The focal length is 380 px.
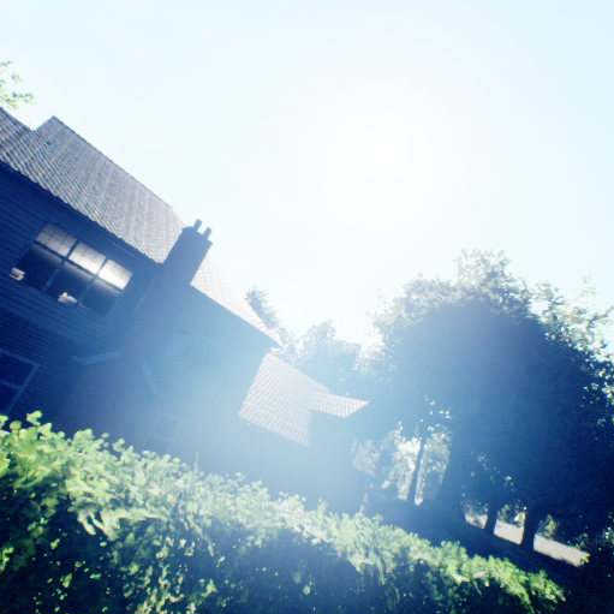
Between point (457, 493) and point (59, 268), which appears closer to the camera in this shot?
point (59, 268)

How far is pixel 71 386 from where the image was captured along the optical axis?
38.3 ft

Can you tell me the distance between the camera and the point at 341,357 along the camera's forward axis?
67489 mm

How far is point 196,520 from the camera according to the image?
425 centimetres

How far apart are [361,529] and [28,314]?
1058 cm

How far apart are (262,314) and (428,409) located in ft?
91.4

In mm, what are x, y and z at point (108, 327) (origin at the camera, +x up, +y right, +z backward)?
(-694, -6364, -12551)

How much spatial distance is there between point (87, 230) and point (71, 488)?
427 inches

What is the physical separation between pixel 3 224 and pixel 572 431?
160 feet

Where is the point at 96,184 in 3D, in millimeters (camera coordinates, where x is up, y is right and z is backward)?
(4405, -7605, -14307)

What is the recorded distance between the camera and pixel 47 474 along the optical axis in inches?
126

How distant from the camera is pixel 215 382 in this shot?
15087 mm

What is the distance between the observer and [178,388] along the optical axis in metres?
14.1

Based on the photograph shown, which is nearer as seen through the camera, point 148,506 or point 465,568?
point 148,506

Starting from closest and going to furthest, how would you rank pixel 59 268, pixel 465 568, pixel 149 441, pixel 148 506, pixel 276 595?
pixel 148 506 < pixel 276 595 < pixel 465 568 < pixel 59 268 < pixel 149 441

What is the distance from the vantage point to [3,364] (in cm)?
1096

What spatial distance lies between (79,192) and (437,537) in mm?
29827

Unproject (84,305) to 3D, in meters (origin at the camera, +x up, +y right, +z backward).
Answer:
(0.00, -15.38, -27.14)

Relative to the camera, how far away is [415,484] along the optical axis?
4238 cm

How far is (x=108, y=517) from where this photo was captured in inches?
126

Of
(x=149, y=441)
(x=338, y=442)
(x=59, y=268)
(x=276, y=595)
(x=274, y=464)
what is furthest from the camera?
(x=338, y=442)

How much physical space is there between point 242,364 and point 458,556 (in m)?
10.2

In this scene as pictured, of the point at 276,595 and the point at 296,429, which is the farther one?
the point at 296,429
